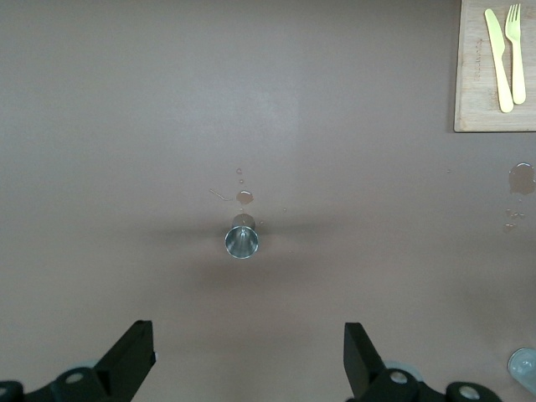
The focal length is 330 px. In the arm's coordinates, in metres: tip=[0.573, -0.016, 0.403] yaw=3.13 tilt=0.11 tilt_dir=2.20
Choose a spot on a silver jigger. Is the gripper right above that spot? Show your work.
Silver jigger: pixel (240, 239)
Spot straight below the gripper: (249, 199)
Offset right in the image ~ -0.014 m
Offset up in the image ~ -0.044 m
Image right, in the arm's axes = (cos(yaw), sin(yaw)) = (cos(3.13), sin(3.13)) = (-1.000, 0.012)
Image up, in the arm's axes = (-sin(yaw), cos(yaw)) = (-0.012, -1.000)
Move = offset right * image right + offset up * image up = -0.014 * (-1.000, 0.012) + (-0.044) * (-0.012, -1.000) = (0.015, 0.044) m
Goal = tip + move = (0.573, -0.016) + (0.015, 0.044) = (0.588, 0.028) m
Distance to move = sqrt(0.015**2 + 0.044**2) = 0.046 m
Lined up (within 0.02 m)? 0.046 >= 0.02, so no
